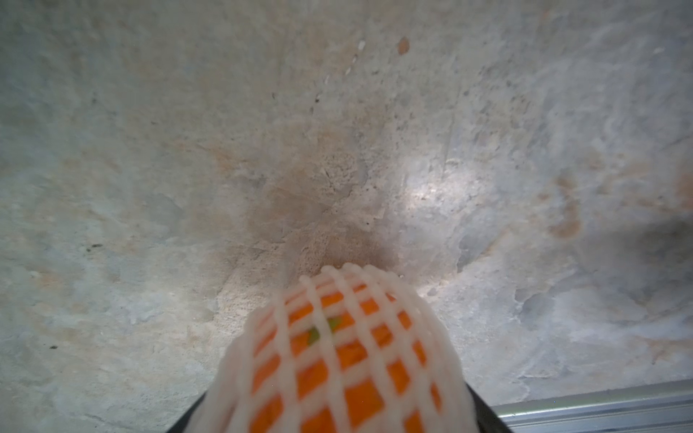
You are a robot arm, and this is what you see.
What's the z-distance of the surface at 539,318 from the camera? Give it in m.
0.124
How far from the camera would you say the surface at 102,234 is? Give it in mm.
102
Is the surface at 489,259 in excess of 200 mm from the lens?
No.
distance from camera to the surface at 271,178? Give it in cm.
8.9
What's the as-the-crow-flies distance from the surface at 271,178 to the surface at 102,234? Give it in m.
0.078
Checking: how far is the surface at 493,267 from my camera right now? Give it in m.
0.108
